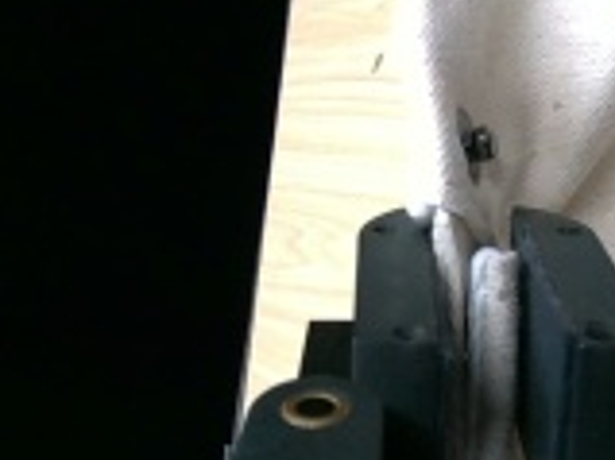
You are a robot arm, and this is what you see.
Query: At which pixel can you see the cloth, and how far away, in centimeters? Don't guess: give "skip" if it isn't shown.
Result: x=489, y=268, 9.6 centimetres
Query: How far back from the lens is point x=299, y=98? Answer in a sentence.
Result: Seen from the camera, point x=299, y=98 lies at a depth of 66.7 centimetres.
Query: How far are point x=261, y=349 and point x=230, y=307 from each other? Answer in a sentence.
Result: A string stretched from point x=261, y=349 to point x=230, y=307 would measure 37.5 centimetres.
